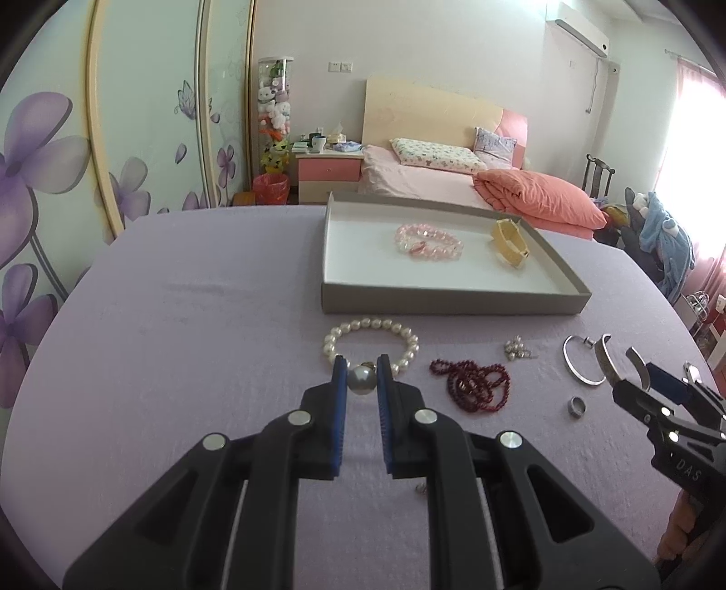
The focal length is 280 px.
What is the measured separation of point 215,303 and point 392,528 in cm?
24.1

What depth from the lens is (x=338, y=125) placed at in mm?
1859

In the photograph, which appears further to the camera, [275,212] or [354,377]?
[275,212]

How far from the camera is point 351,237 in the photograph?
1.149ft

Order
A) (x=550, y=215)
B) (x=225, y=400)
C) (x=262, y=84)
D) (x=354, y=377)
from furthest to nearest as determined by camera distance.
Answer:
(x=262, y=84), (x=550, y=215), (x=225, y=400), (x=354, y=377)

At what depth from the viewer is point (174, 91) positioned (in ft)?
2.30

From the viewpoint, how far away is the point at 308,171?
177.3cm

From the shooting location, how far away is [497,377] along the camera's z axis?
21.1 cm

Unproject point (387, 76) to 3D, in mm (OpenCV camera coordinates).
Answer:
(197, -1664, 1621)

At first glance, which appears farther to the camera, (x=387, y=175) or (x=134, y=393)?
(x=387, y=175)

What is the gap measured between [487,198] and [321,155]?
110.2cm

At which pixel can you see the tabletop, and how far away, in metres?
[204,317], 0.230 metres

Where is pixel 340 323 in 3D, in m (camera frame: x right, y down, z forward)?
(-0.018, 0.024, 0.242)

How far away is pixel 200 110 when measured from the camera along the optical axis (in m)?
0.95

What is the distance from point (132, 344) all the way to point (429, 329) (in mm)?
283

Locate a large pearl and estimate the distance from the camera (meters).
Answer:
(362, 381), 0.120 meters

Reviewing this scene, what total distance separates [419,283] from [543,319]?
0.510 ft

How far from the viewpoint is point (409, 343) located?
22.9 cm

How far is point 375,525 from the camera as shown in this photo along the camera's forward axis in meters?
0.12
